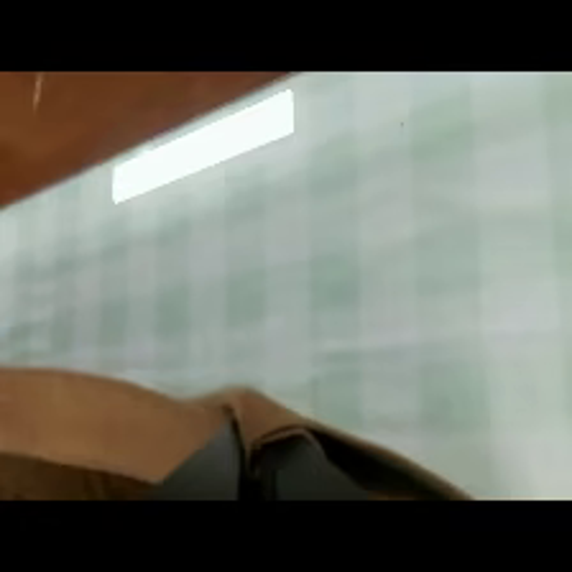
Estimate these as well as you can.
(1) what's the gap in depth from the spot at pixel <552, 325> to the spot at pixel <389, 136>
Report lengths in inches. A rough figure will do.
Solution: approximately 3 in
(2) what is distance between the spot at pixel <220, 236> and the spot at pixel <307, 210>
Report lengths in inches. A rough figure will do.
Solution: approximately 3 in
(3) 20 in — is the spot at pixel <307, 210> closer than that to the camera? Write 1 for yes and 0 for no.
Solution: 1
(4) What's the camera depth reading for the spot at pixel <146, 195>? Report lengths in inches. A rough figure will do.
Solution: approximately 21 in
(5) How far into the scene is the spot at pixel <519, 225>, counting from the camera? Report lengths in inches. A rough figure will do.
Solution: approximately 13 in
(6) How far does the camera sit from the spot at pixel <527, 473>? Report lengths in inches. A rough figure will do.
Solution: approximately 12 in
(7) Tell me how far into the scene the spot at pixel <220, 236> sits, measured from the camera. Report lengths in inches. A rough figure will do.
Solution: approximately 19 in
